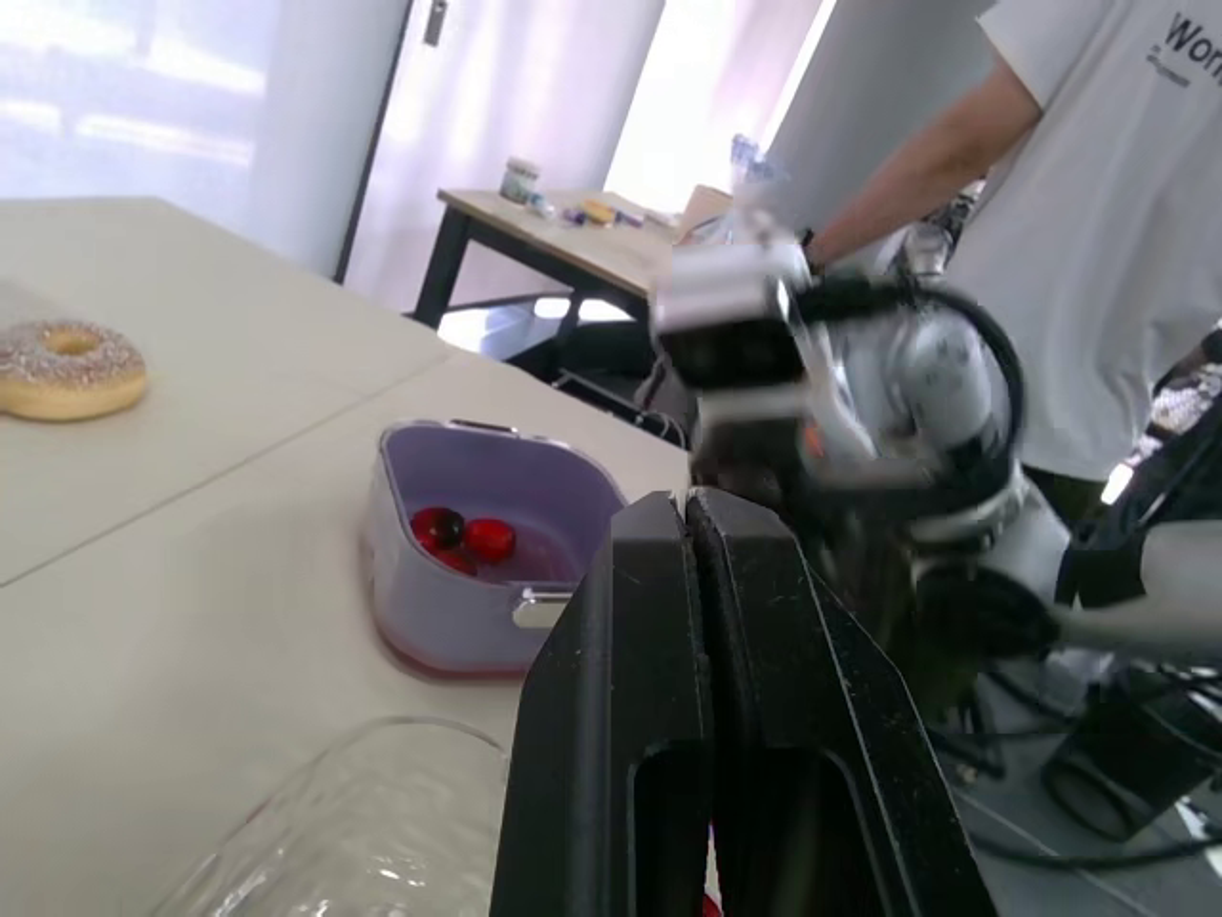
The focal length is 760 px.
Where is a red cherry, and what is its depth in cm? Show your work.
Position in the image: (489, 539)
Endpoints: (464, 541), (514, 541)
Apparent size = 514 - 464 = 50 px
True size ~ 2.9 cm
Distance = focal length * true size / apparent size = 760 * 2.9 / 50 = 44.1 cm
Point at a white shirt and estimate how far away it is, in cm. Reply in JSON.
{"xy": [1093, 239], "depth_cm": 86.4}
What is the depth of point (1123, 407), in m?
0.915
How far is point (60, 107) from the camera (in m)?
0.793
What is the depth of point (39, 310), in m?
0.513
